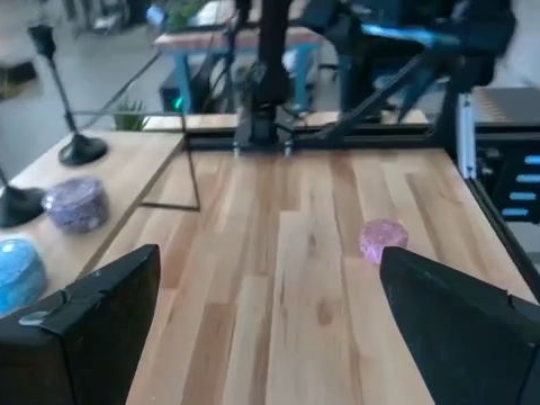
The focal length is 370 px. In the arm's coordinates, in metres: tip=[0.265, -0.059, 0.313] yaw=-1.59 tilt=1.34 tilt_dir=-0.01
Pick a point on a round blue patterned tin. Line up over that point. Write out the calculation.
Round blue patterned tin: pixel (0, 280)
Spot straight below the gripper: below the image
Offset right in the image ~ -0.208 m
Offset up in the image ~ 0.129 m
Image right, in the arm's axes = (cos(yaw), sin(yaw)) = (cos(-1.59), sin(-1.59)) = (-0.019, -1.000)
Image up, in the arm's axes = (-sin(yaw), cos(yaw)) = (1.000, -0.019)
Move = offset right * image right + offset up * image up = -0.208 * (-0.019, -1.000) + 0.129 * (1.000, -0.019) = (0.133, 0.206) m
Goal = tip + move = (0.265, -0.059) + (0.133, 0.206) = (0.398, 0.147) m
Distance to move = sqrt(0.133**2 + 0.206**2) = 0.245 m
Already lined up (within 0.02 m)? 0.245 >= 0.02, so no
